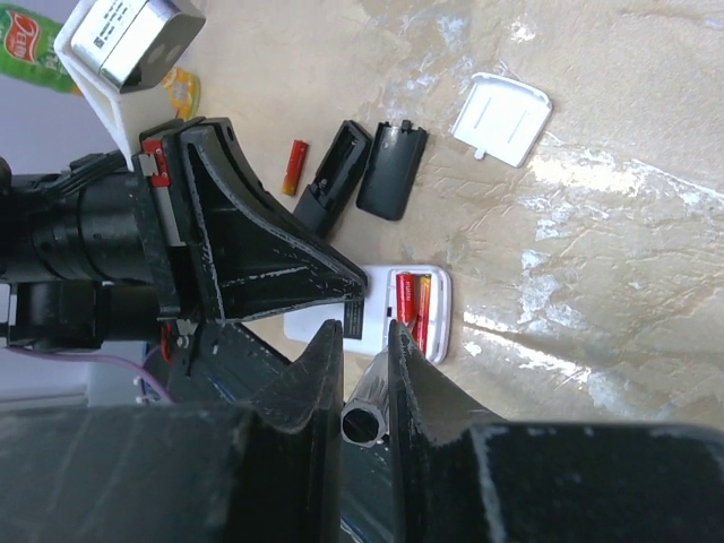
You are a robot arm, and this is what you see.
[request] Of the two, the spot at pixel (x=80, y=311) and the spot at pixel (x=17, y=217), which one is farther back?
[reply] I'd go with the spot at pixel (x=80, y=311).
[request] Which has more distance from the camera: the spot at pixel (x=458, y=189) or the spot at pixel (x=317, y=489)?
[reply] The spot at pixel (x=458, y=189).
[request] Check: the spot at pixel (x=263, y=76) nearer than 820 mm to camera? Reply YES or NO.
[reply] YES
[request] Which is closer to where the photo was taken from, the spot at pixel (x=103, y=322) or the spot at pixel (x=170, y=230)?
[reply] The spot at pixel (x=170, y=230) is closer to the camera.
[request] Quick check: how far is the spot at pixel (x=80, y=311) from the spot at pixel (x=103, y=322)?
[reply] They're about 30 mm apart.
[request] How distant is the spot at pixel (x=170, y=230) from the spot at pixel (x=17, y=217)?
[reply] That's roughly 75 mm.
